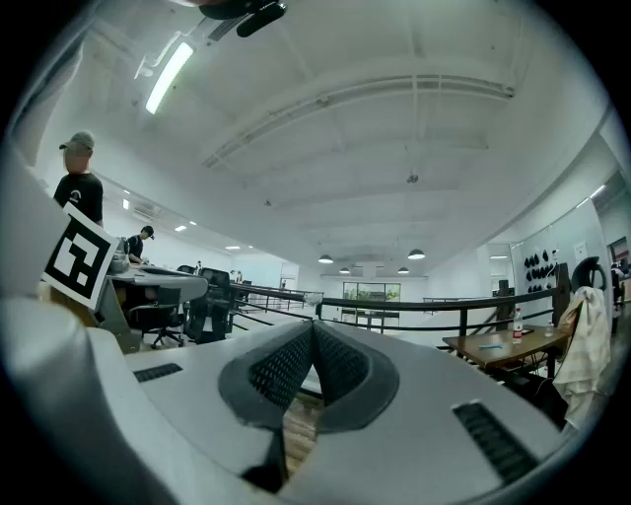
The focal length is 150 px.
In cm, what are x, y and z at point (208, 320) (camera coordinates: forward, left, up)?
(132.2, 116.7, -77.1)

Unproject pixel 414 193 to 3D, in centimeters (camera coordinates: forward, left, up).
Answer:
(322.4, -247.6, 139.0)

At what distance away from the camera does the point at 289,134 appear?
7.358 ft

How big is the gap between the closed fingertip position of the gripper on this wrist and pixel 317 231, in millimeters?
5421

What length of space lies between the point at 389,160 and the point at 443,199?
6.687ft

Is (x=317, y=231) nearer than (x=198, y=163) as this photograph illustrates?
No

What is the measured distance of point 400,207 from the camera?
3.80m

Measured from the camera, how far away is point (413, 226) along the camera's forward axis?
438.0 cm

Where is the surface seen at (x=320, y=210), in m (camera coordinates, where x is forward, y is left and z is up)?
(4.431, -0.148, 1.169)

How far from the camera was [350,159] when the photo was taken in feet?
8.86

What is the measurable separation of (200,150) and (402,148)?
4.00 meters

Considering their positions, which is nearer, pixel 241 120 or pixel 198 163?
pixel 241 120

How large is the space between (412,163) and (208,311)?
411.8cm

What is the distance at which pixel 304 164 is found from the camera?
2.93m

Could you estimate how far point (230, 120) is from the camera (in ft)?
5.89

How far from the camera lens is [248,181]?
11.351 feet

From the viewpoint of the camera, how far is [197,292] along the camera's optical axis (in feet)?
0.53

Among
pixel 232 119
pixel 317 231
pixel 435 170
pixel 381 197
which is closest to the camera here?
pixel 232 119

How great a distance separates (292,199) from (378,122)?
290.6 centimetres

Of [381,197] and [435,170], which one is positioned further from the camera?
[381,197]

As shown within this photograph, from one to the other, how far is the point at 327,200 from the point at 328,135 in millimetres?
1852

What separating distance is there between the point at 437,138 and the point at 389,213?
245.9cm

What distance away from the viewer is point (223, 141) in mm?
2169

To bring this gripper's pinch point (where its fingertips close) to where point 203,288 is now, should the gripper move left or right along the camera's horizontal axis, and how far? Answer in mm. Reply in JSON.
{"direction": "left", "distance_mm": 147}

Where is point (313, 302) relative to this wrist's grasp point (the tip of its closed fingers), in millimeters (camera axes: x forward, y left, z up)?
(1058, 17, -378)

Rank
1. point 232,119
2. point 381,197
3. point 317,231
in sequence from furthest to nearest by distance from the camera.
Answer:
point 317,231 → point 381,197 → point 232,119

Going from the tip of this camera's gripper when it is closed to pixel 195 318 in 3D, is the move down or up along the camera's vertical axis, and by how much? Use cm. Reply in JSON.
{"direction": "down", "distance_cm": 68.4}
